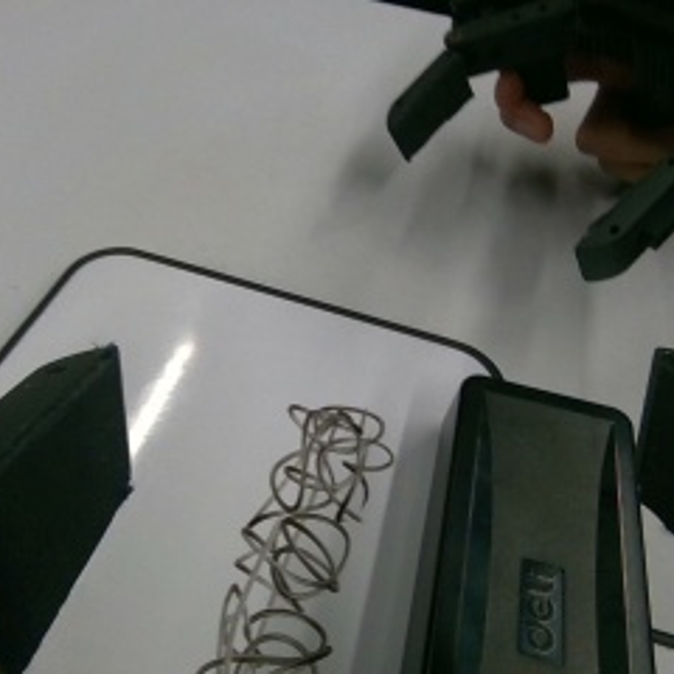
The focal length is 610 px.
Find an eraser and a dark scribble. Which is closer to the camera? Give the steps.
Eraser: pixel (534, 534), depth: about 14.4 cm
Dark scribble: pixel (301, 549), depth: about 16.5 cm
Compare the depths: 14.4 < 16.5
Answer: eraser
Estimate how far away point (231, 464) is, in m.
0.18
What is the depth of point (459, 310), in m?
0.24
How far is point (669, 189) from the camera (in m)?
0.18
